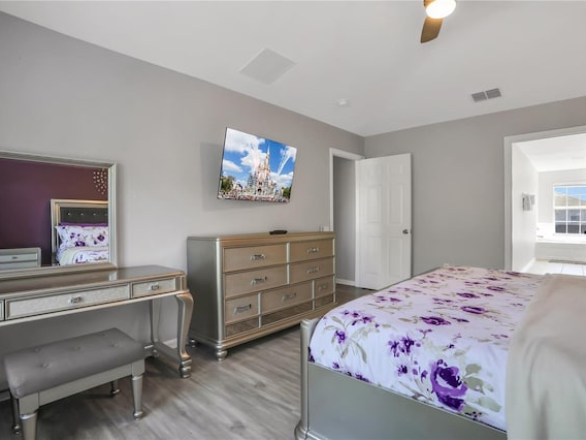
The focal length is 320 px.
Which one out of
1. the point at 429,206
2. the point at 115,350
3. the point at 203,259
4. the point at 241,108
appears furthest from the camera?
the point at 429,206

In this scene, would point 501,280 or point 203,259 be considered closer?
point 501,280

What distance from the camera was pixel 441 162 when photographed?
473 centimetres

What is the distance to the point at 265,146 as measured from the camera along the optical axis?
11.3 feet

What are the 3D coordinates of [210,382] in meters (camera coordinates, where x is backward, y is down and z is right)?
(-2.31, 1.18, -0.60)

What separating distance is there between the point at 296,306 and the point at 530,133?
11.8ft

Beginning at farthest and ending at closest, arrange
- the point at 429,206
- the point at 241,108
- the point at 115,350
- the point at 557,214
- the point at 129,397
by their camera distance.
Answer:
the point at 557,214 → the point at 429,206 → the point at 241,108 → the point at 129,397 → the point at 115,350

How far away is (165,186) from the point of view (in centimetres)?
286

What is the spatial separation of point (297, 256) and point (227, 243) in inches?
37.1

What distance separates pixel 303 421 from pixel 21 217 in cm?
221

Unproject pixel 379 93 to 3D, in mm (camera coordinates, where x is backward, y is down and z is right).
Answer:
(-4137, -1623, 1102)

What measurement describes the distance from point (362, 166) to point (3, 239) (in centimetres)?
461

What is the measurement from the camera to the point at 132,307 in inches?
103

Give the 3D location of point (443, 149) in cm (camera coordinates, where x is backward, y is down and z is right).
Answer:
(-470, -102, 217)

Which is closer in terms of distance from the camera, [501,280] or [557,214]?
[501,280]

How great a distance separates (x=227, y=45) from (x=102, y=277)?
2.20m

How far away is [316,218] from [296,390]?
267 centimetres

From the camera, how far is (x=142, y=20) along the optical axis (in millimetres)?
2407

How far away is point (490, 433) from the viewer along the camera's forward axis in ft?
3.66

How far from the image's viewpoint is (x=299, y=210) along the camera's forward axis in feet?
14.1

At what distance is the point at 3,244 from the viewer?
201 centimetres

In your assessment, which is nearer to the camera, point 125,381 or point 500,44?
point 125,381

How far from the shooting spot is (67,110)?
2311 mm
